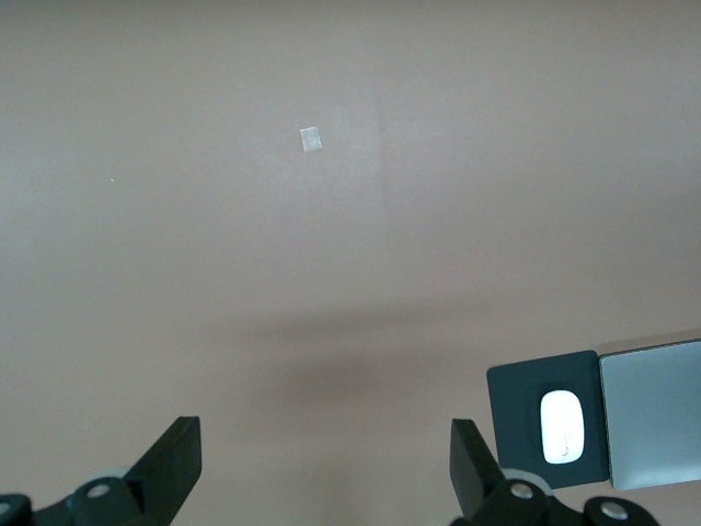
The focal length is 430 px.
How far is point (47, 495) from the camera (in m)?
0.637
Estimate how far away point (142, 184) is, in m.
0.582
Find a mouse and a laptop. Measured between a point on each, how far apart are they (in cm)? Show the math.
Mouse: pixel (560, 425), depth: about 61.2 cm
Laptop: pixel (657, 411), depth: about 61.3 cm
Gap in the image plane: about 14.5 cm
Depth gap = 61.3 - 61.2 = 0.1 cm
Straight-line distance = sqrt(gap in the image plane^2 + depth gap^2) = sqrt(14.5^2 + 0.1^2) = 14.5 cm
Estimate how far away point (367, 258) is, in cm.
59.5
